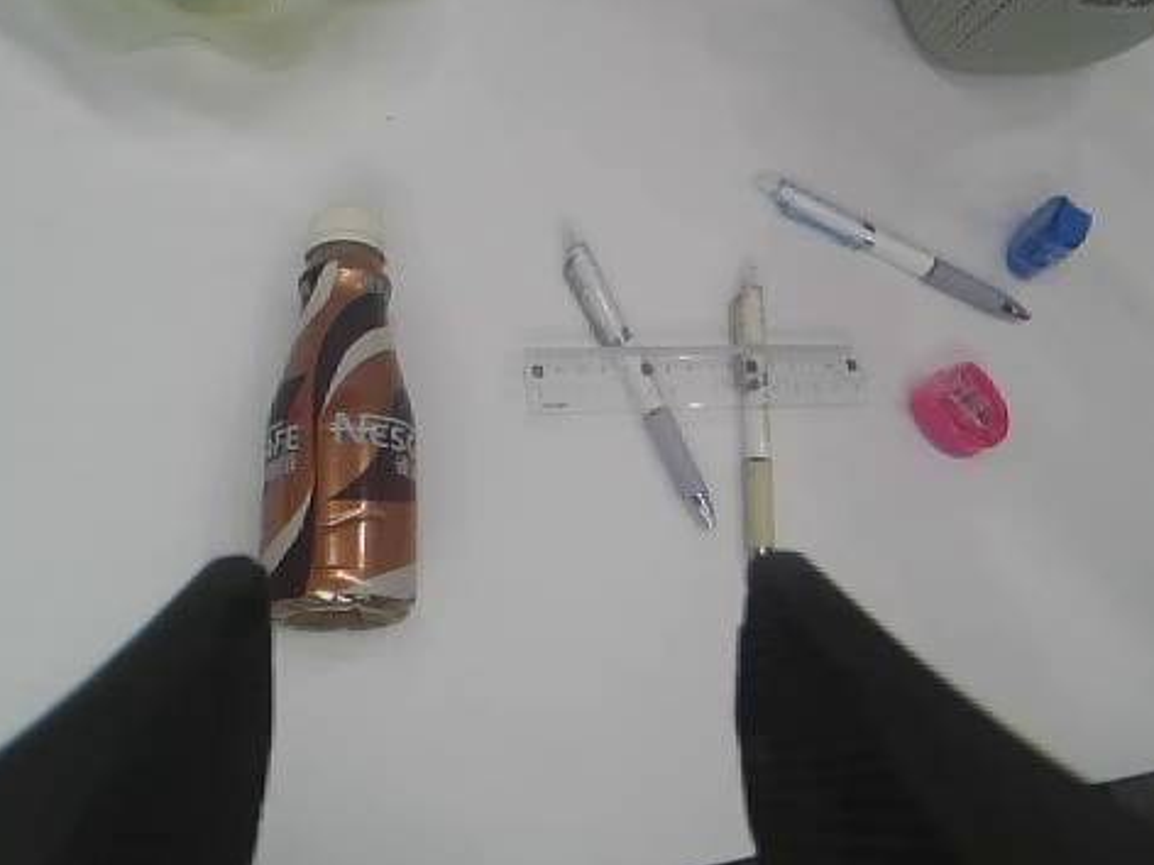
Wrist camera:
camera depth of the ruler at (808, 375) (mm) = 549
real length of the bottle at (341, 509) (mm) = 164
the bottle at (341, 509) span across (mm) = 52
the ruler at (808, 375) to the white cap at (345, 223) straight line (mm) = 223
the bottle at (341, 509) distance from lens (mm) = 422
